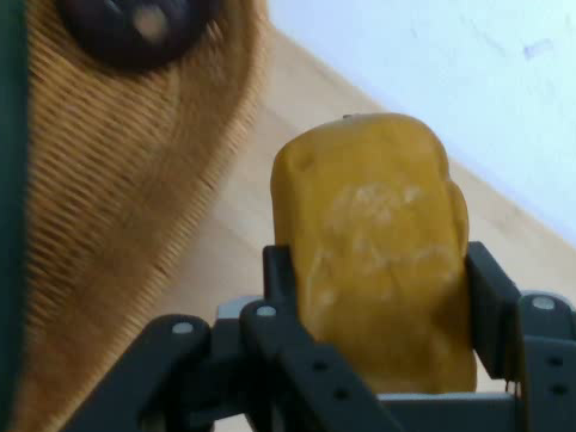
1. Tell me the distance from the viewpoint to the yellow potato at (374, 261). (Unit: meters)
0.176m
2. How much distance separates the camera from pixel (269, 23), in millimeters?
354mm
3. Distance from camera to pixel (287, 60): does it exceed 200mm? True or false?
true
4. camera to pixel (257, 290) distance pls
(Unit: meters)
0.398m
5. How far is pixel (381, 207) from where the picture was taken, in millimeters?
180mm
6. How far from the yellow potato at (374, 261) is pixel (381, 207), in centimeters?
1.4cm
